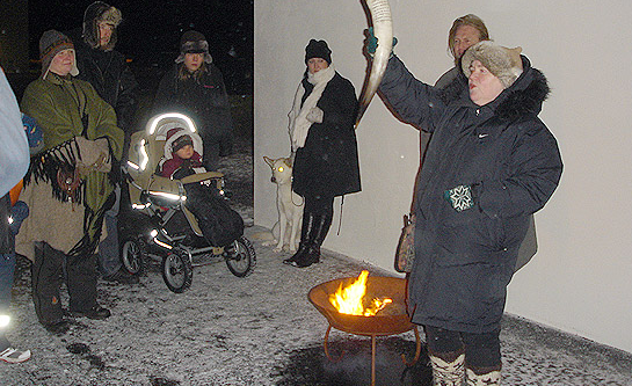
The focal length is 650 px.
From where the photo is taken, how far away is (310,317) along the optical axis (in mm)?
5120

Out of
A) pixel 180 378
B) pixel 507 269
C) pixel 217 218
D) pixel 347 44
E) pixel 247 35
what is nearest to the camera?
pixel 507 269

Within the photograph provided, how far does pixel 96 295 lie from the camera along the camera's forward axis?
16.6ft

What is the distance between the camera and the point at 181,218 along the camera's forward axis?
18.7ft

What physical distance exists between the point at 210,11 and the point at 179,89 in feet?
79.2

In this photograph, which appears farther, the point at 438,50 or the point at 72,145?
the point at 438,50

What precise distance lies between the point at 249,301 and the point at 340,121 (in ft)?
6.44

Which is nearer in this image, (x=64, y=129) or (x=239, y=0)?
(x=64, y=129)

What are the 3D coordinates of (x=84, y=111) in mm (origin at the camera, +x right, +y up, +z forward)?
(-1636, 572, 4528)

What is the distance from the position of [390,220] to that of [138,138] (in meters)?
2.48

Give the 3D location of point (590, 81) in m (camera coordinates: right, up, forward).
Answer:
(1.88, 0.76, 4.44)

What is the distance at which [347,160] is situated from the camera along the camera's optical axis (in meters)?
6.24

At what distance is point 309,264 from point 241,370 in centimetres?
234

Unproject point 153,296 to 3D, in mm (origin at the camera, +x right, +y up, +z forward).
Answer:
(-1392, -884, 5528)

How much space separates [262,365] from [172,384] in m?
0.60

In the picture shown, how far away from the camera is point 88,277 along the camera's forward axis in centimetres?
490

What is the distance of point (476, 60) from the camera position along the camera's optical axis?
325 centimetres

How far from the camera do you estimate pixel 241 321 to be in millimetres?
4991

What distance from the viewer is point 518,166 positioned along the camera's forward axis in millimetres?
3131

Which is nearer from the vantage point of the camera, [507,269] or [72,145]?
[507,269]

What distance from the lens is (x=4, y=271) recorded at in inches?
157

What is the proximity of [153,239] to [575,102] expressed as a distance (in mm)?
3633

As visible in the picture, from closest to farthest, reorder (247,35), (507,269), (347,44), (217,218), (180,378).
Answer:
(507,269), (180,378), (217,218), (347,44), (247,35)
